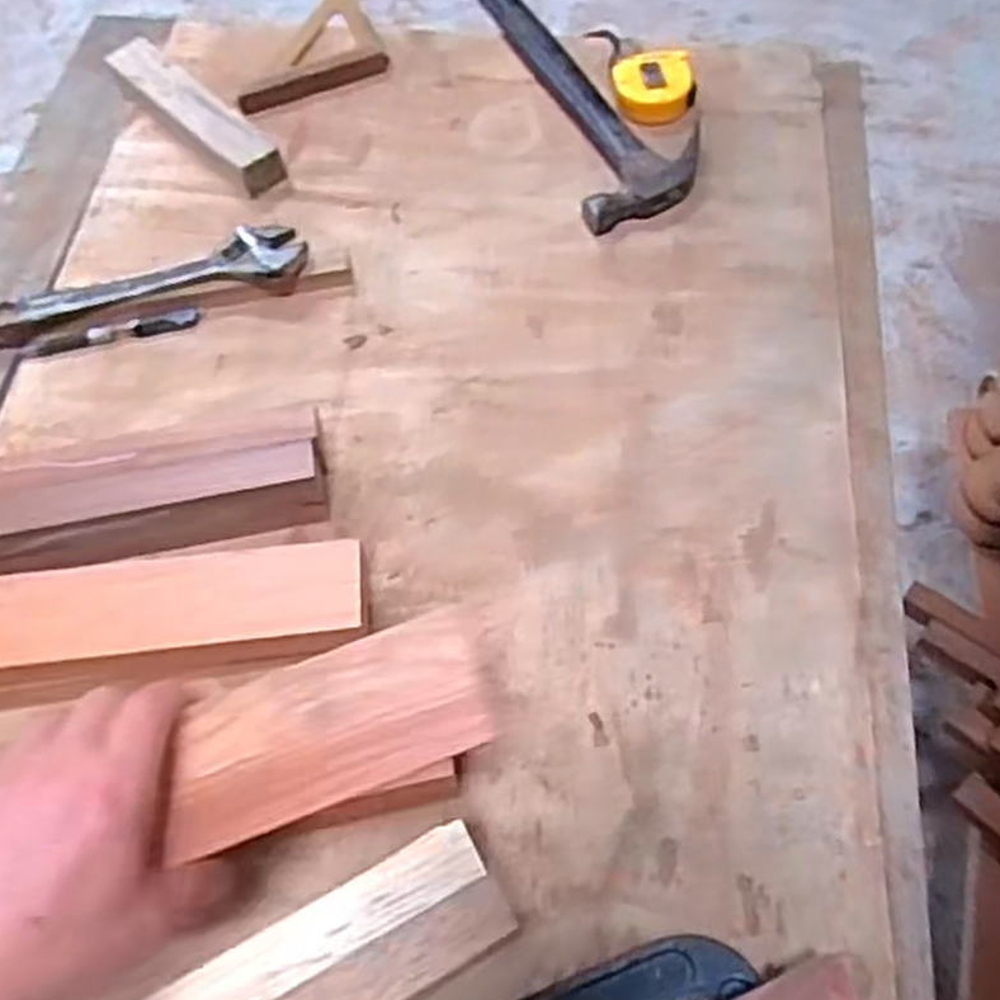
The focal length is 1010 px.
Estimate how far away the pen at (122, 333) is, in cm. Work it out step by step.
Edges: (20, 350), (202, 315)
Physical size across the view ≈ 14.4 cm
Apparent size = √((202 - 20)² + (350 - 315)²) = 185 px
Distance = focal length × physical size / apparent size = 1010 × 14.4 / 185 = 78.6 cm
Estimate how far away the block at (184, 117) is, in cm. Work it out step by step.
Edges: (118, 48), (281, 182)
Physical size across the view ≈ 18.6 cm
Apparent size = √((281 - 118)² + (182 - 48)²) = 211 px
Distance = focal length × physical size / apparent size = 1010 × 18.6 / 211 = 89.0 cm
